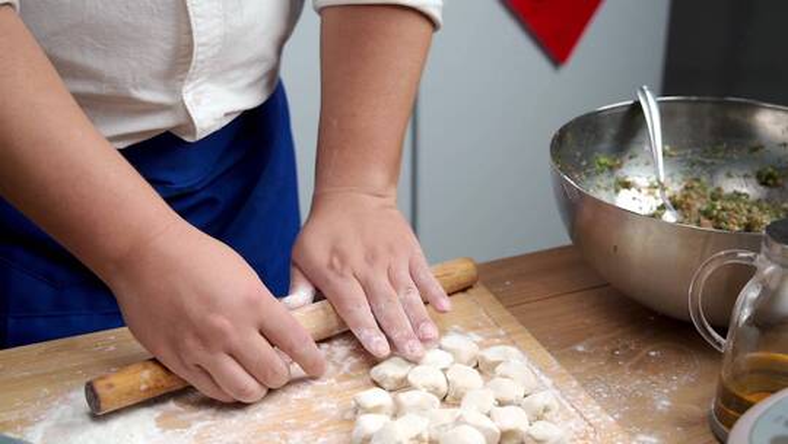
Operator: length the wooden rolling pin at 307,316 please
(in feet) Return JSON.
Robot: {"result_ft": 1.1}
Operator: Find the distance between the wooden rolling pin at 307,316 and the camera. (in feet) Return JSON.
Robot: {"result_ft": 4.1}
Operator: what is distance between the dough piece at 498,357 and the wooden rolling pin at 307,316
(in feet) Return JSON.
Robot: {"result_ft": 0.6}
